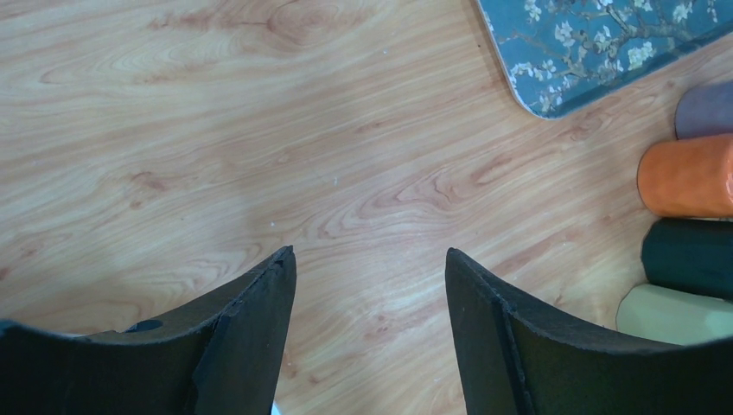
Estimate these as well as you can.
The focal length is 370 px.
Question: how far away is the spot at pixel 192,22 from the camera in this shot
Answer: The distance between the lens and the spot at pixel 192,22 is 29.1 cm.

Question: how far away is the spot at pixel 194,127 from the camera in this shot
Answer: The distance between the lens and the spot at pixel 194,127 is 29.3 cm.

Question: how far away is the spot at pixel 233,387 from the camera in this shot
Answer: The distance between the lens and the spot at pixel 233,387 is 8.0 cm.

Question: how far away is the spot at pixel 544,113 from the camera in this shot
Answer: The distance between the lens and the spot at pixel 544,113 is 38.0 cm.

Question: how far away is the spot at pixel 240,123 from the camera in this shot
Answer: The distance between the lens and the spot at pixel 240,123 is 30.3 cm.

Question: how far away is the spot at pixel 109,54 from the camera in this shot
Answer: The distance between the lens and the spot at pixel 109,54 is 27.6 cm.

